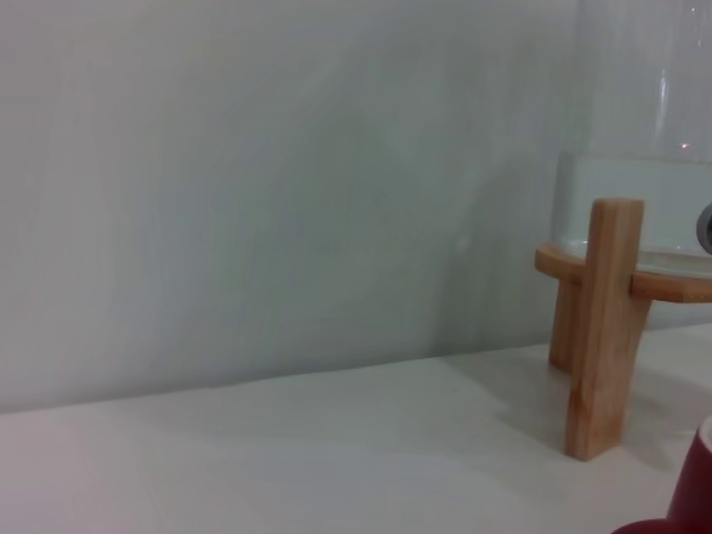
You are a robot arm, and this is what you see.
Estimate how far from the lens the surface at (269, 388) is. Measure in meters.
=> Roughly 0.480 m from the viewpoint.
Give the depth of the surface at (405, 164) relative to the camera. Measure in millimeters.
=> The surface at (405, 164) sits about 526 mm away.
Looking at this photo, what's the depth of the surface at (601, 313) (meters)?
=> It's about 0.388 m away.
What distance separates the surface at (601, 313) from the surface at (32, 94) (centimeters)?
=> approx 32.4 cm
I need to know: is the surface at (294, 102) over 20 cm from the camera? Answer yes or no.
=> yes
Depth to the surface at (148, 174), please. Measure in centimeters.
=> The surface at (148, 174) sits about 44.0 cm away.
